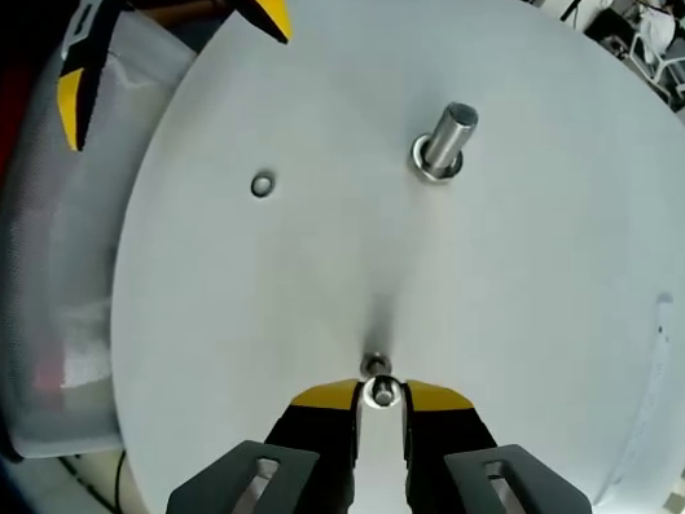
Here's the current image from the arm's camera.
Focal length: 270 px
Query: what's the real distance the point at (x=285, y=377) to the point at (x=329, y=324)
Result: Around 4.8cm.
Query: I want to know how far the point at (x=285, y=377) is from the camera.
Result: Depth: 16.7cm.
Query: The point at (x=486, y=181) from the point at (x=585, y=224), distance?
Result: ~10.9cm
